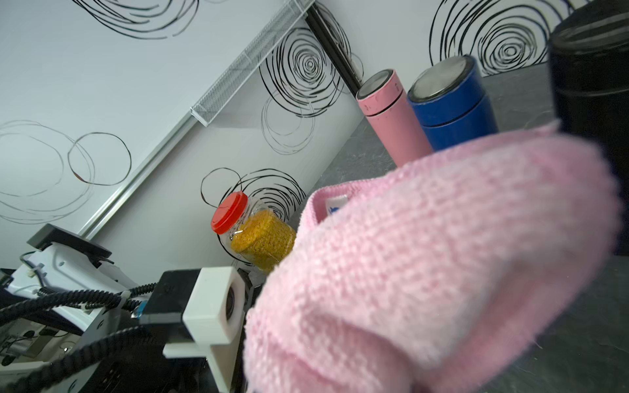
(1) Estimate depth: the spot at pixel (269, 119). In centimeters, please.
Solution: 70.8 centimeters.
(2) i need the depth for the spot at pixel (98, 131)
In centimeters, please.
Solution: Roughly 51.9 centimeters from the viewpoint.
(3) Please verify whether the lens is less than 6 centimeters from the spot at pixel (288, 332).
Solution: Yep
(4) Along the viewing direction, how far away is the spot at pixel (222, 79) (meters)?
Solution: It's roughly 0.603 meters from the lens.
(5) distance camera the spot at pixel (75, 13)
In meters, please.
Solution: Around 0.475 meters.
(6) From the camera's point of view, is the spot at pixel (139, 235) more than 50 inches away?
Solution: Nope
